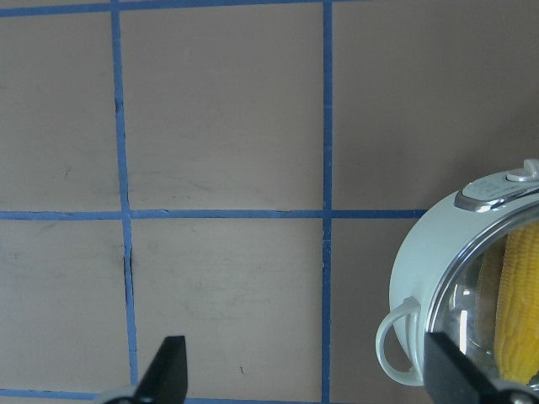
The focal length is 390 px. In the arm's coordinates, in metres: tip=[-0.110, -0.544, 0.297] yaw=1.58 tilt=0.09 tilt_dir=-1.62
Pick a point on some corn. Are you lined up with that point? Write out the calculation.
Corn: pixel (517, 310)
Spot straight below the gripper: (304, 227)
Gap right in the picture: about 0.196 m
Gap up in the picture: about -0.064 m
Picture right, in the arm's axes = (cos(yaw), sin(yaw)) = (cos(1.58), sin(1.58)) = (-0.009, 1.000)
Picture up, in the arm's axes = (-sin(yaw), cos(yaw)) = (-1.000, -0.009)
Move = gap right * picture right + gap up * picture up = 0.196 * (-0.009, 1.000) + (-0.064) * (-1.000, -0.009) = (0.062, 0.197) m
Target = tip + move = (-0.110, -0.544) + (0.062, 0.197) = (-0.048, -0.347) m
Length of the move = sqrt(0.062^2 + 0.197^2) = 0.207 m
Lined up (within 0.02 m)? 0.207 >= 0.02, so no
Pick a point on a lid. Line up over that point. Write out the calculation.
Lid: pixel (485, 303)
Spot straight below the gripper: (304, 227)
Gap right in the picture: about 0.185 m
Gap up in the picture: about -0.071 m
Picture right, in the arm's axes = (cos(yaw), sin(yaw)) = (cos(1.58), sin(1.58)) = (-0.009, 1.000)
Picture up, in the arm's axes = (-sin(yaw), cos(yaw)) = (-1.000, -0.009)
Move = gap right * picture right + gap up * picture up = 0.185 * (-0.009, 1.000) + (-0.071) * (-1.000, -0.009) = (0.069, 0.186) m
Target = tip + move = (-0.110, -0.544) + (0.069, 0.186) = (-0.041, -0.358) m
Length of the move = sqrt(0.069^2 + 0.186^2) = 0.198 m
Lined up before moving (within 0.02 m)? 0.198 >= 0.02, so no
